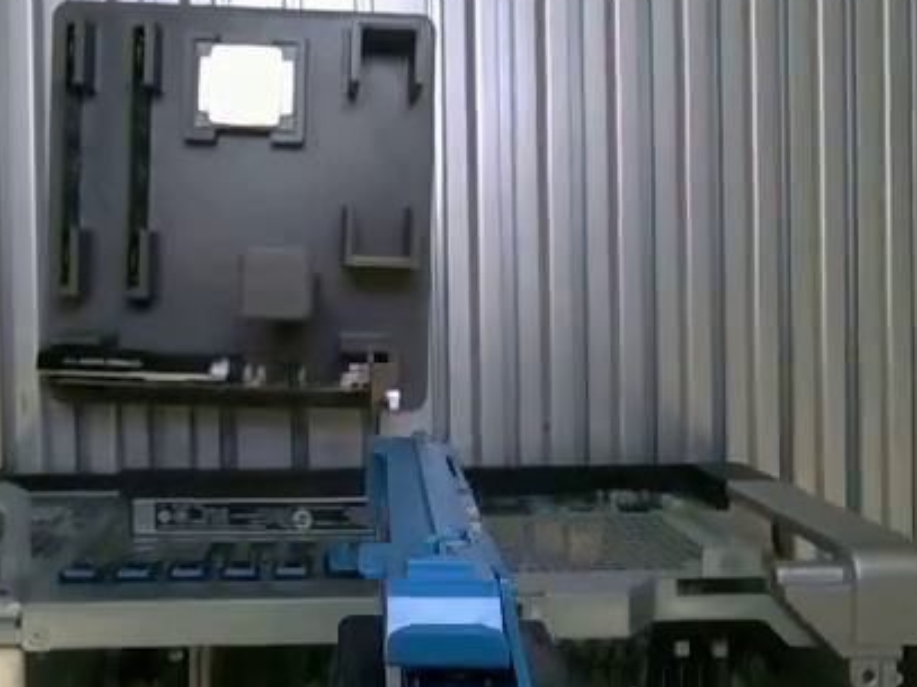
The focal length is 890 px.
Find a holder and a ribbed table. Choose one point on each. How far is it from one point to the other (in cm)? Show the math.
Holder: at (309, 181), depth ≈ 47.9 cm
Ribbed table: at (735, 201), depth ≈ 50.0 cm
Gap across the image ≈ 23.9 cm
Depth gap = 50.0 − 47.9 = 2.1 cm
Distance = √(gap across the image² + depth gap²) = √(23.9² + 2.1²) = 24.0 cm
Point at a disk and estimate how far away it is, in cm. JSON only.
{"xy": [431, 586], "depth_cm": 12.6}
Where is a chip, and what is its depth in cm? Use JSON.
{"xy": [244, 88], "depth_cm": 46.4}
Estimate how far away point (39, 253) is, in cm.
48.0
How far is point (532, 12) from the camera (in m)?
0.494
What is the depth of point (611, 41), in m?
0.500
